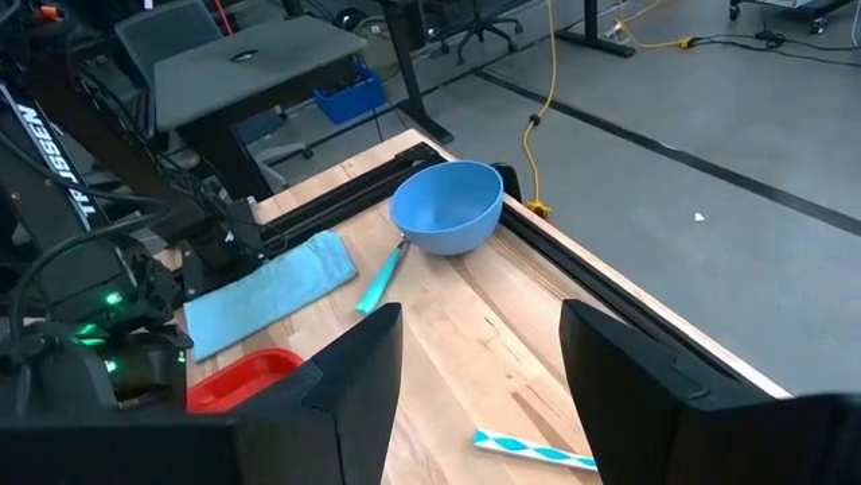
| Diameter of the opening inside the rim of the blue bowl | 14 centimetres |
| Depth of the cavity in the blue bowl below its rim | 6 centimetres |
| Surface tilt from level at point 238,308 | 6° |
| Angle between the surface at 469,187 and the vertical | 37° |
